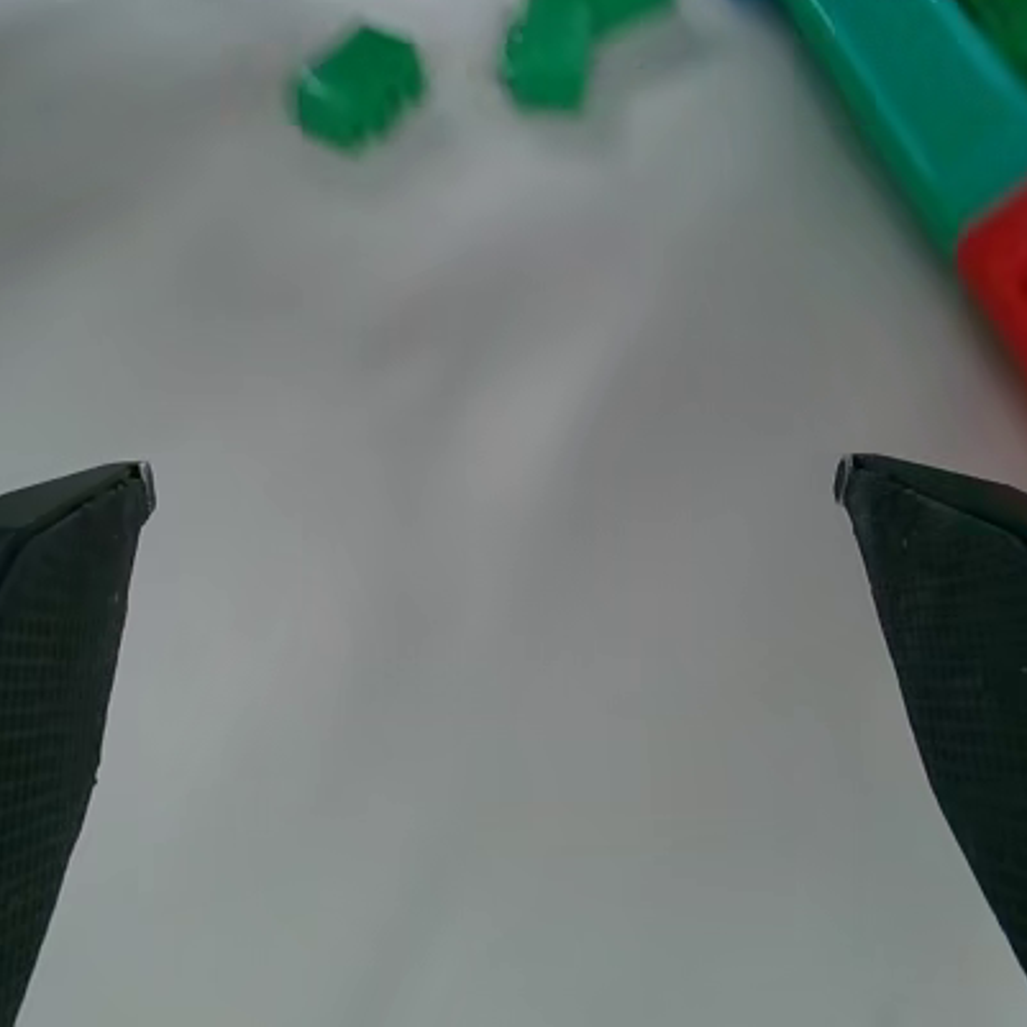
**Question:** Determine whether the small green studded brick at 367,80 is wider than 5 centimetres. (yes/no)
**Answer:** no

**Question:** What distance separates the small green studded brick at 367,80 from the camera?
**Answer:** approx. 26.1 centimetres

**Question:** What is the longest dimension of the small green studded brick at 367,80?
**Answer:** approx. 3.7 centimetres

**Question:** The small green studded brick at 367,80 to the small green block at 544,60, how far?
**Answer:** approx. 4.8 centimetres

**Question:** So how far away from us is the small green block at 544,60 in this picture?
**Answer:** approx. 27.0 centimetres

